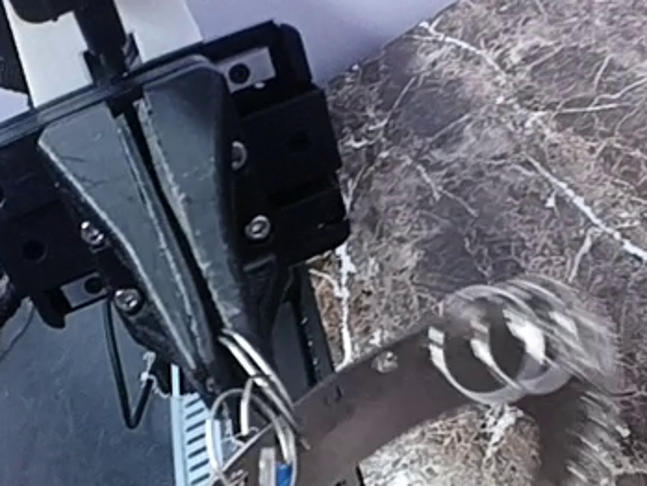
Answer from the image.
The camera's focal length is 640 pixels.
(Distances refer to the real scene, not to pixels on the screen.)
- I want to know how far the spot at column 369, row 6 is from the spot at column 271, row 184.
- 52.9 cm
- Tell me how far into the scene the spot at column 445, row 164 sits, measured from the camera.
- 47.0 cm
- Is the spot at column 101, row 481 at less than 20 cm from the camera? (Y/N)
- N
